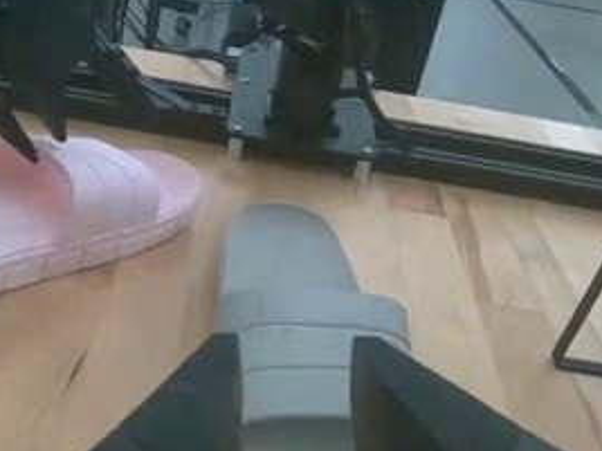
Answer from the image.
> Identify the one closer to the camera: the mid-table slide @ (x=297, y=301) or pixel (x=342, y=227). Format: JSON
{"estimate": "mid-table slide @ (x=297, y=301)"}
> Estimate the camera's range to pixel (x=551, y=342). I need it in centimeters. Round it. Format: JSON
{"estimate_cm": 48}
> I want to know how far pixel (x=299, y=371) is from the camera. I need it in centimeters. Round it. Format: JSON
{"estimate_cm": 33}
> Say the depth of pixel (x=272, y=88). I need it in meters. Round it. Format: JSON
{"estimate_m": 0.62}
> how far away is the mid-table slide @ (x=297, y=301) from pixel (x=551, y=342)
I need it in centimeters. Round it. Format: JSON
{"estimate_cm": 21}
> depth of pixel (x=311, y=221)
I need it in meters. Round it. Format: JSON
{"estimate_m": 0.47}
